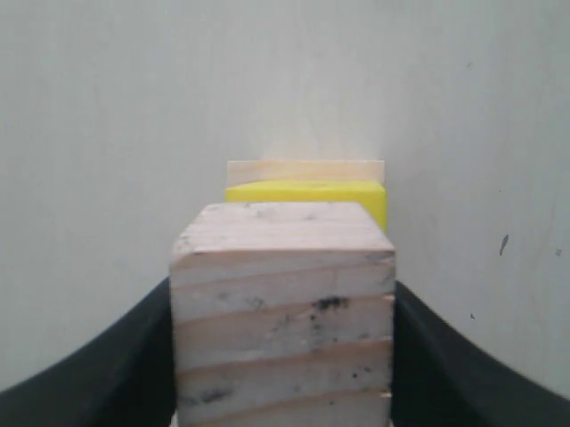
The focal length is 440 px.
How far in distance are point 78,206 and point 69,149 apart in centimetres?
4.3

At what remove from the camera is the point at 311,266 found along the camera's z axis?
0.293ft

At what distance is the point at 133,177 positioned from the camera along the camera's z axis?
32.0 centimetres

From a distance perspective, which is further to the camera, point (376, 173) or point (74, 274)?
point (74, 274)

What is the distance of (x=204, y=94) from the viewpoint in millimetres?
307

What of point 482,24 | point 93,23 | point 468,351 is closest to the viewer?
point 468,351

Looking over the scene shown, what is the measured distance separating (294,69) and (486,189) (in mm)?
147

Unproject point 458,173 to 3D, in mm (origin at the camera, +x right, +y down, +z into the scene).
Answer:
(112, -13, 283)

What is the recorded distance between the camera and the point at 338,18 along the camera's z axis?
0.289 meters

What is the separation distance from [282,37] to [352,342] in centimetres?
24.5

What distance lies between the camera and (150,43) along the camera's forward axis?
311 millimetres

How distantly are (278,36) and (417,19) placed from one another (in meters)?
0.090

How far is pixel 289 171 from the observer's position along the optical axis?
8.63 inches

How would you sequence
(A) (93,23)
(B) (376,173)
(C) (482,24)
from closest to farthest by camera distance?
(B) (376,173)
(C) (482,24)
(A) (93,23)

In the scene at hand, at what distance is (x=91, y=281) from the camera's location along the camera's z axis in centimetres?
33.1

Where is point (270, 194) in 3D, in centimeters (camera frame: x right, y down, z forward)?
(-0.5, 0.0, 16.4)

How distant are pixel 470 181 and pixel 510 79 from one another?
0.067m

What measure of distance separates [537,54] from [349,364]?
0.881ft

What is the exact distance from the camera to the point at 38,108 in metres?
0.329

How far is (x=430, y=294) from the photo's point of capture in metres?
0.291

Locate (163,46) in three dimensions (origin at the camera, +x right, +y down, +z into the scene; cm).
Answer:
(-8.4, -10.3, 31.0)

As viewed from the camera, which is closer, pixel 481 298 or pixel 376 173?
pixel 376 173

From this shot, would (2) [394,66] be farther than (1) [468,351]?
Yes
